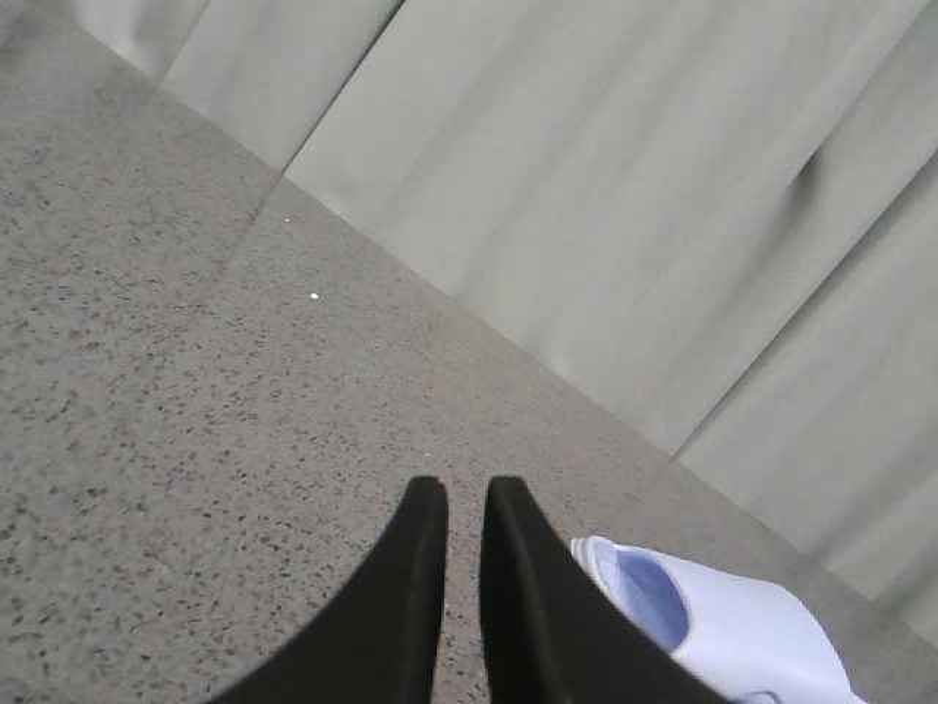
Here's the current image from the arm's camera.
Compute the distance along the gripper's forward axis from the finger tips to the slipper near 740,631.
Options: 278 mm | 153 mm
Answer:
153 mm
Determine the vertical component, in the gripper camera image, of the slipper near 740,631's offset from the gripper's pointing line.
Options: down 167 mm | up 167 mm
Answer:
down 167 mm
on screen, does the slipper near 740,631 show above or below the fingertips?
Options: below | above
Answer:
below
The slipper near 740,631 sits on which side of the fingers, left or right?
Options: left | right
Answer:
right
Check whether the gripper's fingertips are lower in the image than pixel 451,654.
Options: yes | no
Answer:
no
